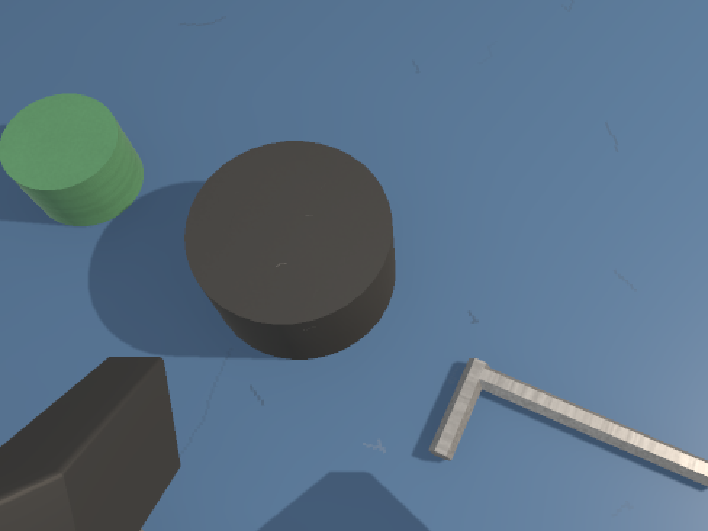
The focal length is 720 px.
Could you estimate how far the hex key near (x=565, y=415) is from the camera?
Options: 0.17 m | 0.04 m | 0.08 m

0.17 m

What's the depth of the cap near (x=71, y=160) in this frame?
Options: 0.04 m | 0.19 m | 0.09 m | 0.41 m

0.19 m

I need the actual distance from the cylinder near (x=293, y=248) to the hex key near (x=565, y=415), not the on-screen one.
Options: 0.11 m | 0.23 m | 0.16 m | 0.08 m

0.08 m

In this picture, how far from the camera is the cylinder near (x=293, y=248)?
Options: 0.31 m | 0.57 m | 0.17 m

0.17 m

